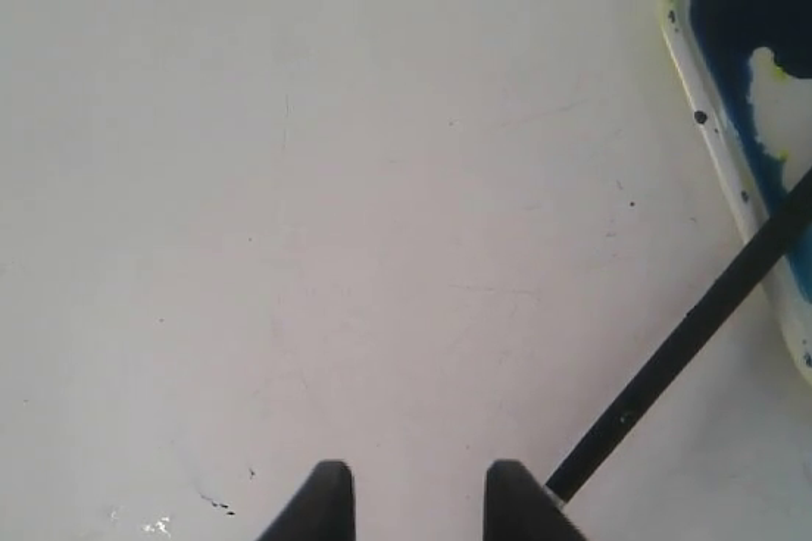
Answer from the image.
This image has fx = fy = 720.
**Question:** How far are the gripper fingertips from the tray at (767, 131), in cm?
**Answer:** 23.8

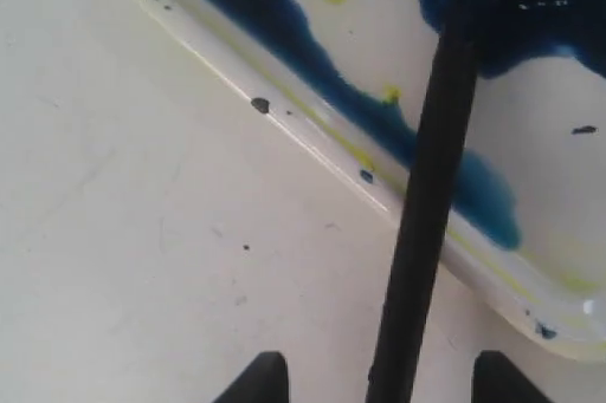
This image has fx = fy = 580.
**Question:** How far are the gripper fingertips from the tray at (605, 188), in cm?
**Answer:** 10.1

